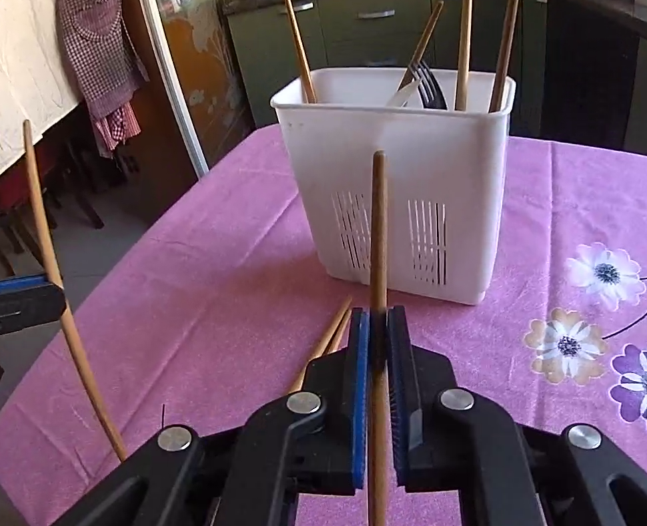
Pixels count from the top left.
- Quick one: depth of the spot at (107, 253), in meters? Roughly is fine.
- About 1.70 meters.
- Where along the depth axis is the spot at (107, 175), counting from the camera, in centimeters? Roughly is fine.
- Roughly 214 centimeters.
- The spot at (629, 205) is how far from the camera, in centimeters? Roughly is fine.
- The camera is 32 centimeters from the spot at (629, 205).
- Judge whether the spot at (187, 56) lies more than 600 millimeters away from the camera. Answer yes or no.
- Yes.
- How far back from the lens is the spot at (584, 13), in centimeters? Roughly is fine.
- It's roughly 84 centimeters from the lens.
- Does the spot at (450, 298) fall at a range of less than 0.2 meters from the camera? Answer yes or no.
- No.
